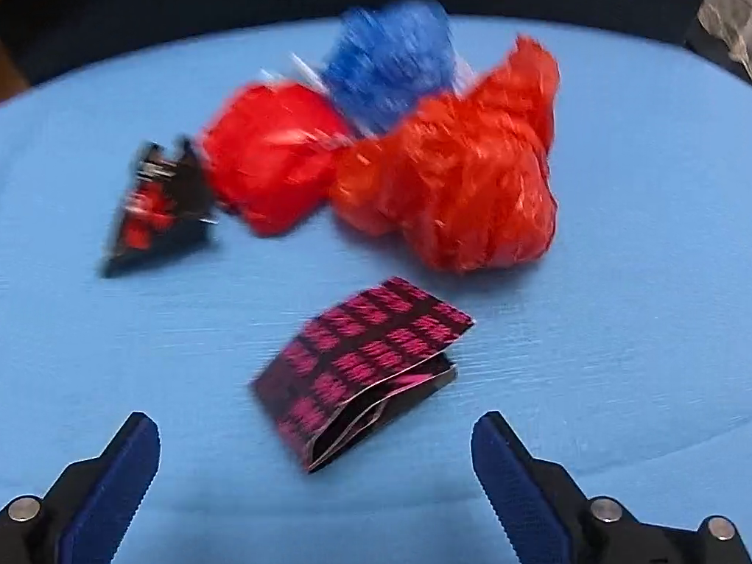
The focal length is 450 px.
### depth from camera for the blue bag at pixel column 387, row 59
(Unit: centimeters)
roughly 18.3 centimeters

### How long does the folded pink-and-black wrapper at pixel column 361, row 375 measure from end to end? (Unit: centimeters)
roughly 7.7 centimeters

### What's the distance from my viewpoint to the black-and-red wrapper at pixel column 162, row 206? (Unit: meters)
roughly 0.201 meters

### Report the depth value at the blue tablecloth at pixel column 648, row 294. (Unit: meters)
roughly 0.178 meters

